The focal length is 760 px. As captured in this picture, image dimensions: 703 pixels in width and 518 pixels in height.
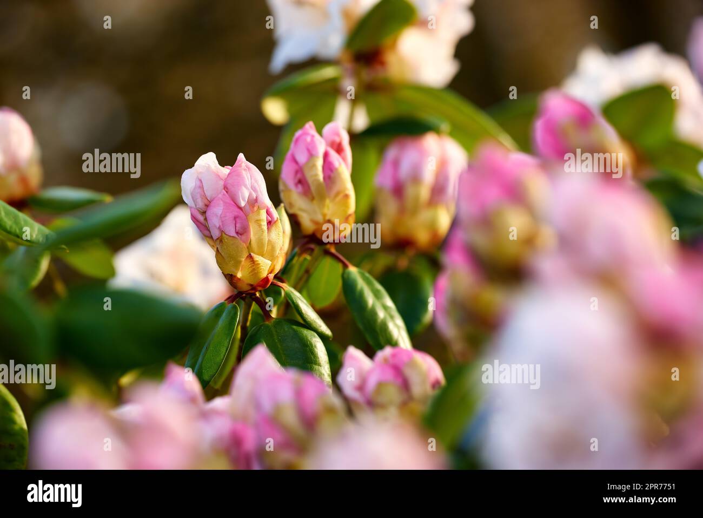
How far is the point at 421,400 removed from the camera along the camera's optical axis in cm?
30

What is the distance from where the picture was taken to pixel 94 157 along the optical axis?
1.91 m

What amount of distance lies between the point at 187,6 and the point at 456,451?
2.02 m

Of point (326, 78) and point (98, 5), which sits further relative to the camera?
point (98, 5)

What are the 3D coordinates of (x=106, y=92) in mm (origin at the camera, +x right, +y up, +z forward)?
(-644, 437, 2004)

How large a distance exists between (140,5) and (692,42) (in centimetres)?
188

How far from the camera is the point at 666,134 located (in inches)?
21.0

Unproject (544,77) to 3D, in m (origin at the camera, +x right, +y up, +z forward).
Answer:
(0.51, 0.48, 2.02)

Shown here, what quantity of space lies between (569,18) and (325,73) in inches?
65.7

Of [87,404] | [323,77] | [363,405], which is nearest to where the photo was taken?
[87,404]

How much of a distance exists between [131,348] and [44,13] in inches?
78.6

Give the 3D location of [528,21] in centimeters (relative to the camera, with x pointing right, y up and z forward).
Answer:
(48, 65, 209)

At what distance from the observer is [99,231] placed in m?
0.30

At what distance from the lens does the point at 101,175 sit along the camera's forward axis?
6.52 ft

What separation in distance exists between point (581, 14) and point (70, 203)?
1862 mm

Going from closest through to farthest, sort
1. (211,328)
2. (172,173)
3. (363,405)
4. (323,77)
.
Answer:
(363,405), (211,328), (323,77), (172,173)

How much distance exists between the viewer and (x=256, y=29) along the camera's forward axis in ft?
6.68

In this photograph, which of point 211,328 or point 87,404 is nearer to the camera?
point 87,404

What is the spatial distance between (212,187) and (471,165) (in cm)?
12

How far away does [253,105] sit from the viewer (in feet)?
6.68

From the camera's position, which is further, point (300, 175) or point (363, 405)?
point (300, 175)

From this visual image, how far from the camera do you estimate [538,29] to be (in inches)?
81.7

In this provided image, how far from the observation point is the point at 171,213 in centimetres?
67
